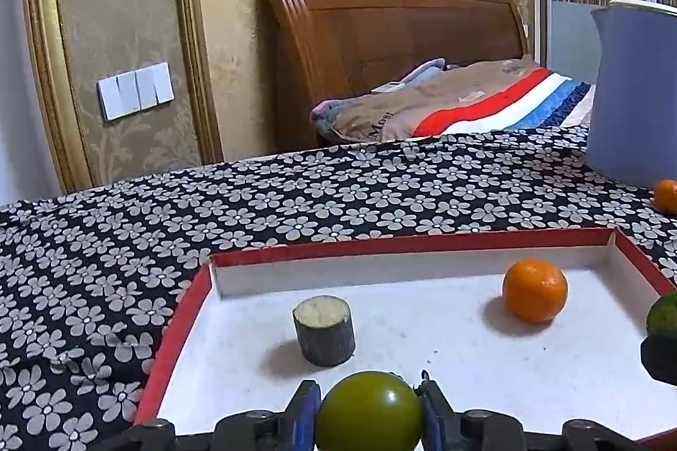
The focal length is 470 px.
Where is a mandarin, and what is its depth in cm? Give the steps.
Position in the image: (535, 287)
Endpoints: (529, 322), (540, 259)
Span in pixels = √((540 − 529)² + (322 − 259)²) = 64 px
Real span ≈ 4.2 cm
Depth = focal length × real span ÷ span in pixels = 470 × 4.2 ÷ 64 = 30.8 cm
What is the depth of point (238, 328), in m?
0.31
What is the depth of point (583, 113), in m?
1.64
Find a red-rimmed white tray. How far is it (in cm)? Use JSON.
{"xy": [423, 299], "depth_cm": 32.8}
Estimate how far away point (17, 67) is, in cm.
69.6
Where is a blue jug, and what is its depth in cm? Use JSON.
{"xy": [647, 137], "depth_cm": 48.4}
